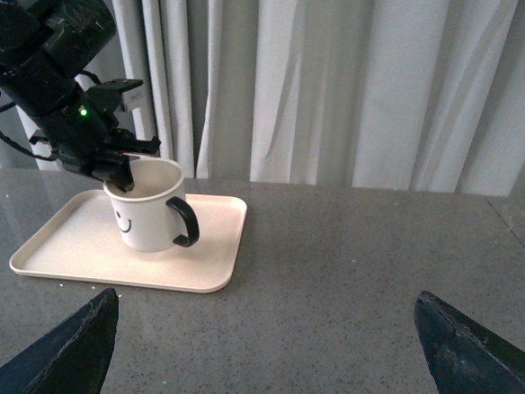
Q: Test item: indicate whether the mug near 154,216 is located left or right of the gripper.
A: left
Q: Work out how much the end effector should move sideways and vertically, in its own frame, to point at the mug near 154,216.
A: Left 4.1 inches, down 5.3 inches
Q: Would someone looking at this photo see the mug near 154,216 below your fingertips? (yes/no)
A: No
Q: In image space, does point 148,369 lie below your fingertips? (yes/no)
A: Yes
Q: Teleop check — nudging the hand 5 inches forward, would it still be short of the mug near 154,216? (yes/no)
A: Yes
